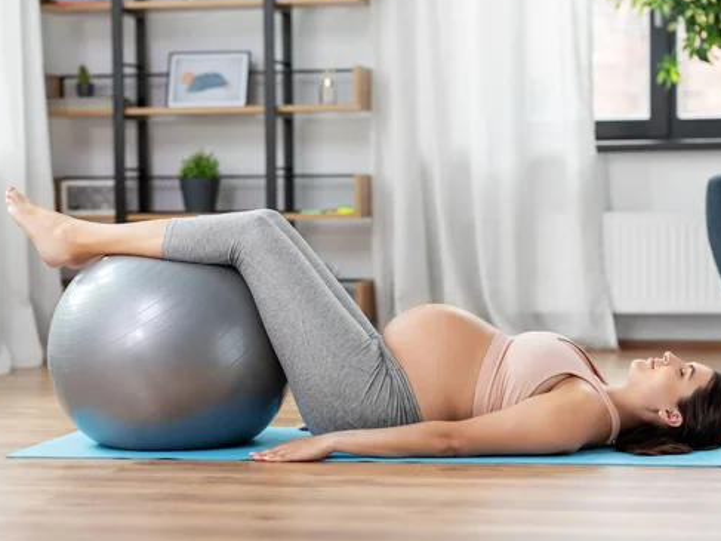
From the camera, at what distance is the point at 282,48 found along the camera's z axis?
18.9 feet

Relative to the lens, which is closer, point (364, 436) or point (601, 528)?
point (601, 528)

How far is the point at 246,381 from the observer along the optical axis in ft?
9.24

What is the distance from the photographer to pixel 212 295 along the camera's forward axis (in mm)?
2790

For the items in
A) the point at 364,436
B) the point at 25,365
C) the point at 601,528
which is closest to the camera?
the point at 601,528

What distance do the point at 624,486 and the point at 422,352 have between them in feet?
1.61

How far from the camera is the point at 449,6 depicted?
5.62 meters

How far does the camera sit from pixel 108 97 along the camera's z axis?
5.80 m

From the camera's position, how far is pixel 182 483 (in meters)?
2.57

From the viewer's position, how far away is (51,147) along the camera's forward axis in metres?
5.91

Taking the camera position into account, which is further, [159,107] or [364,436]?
[159,107]

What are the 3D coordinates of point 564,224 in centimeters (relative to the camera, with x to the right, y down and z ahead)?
(84, -19, 557)

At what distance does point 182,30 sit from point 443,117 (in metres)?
1.20

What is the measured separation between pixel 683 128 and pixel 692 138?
0.19ft

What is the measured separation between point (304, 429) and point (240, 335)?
0.59 meters

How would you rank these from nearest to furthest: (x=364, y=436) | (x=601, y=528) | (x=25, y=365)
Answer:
(x=601, y=528) → (x=364, y=436) → (x=25, y=365)

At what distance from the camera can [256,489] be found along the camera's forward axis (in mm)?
2502

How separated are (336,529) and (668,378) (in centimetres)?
88

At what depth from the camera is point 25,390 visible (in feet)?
14.1

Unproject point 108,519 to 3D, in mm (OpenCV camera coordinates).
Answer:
(-417, 412, 2243)

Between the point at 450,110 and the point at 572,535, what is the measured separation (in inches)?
145

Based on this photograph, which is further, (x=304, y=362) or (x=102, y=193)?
(x=102, y=193)

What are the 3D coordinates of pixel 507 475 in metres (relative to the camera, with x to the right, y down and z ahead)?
(0.29, 0.40, 2.64)
